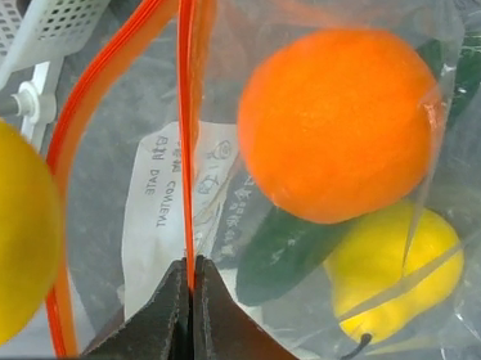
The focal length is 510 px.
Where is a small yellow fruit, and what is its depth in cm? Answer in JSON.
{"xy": [364, 266], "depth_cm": 26.0}
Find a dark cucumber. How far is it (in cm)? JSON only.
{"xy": [290, 244], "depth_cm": 24.7}
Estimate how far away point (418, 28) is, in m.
0.279
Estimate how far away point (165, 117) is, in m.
0.496
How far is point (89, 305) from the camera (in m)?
0.725
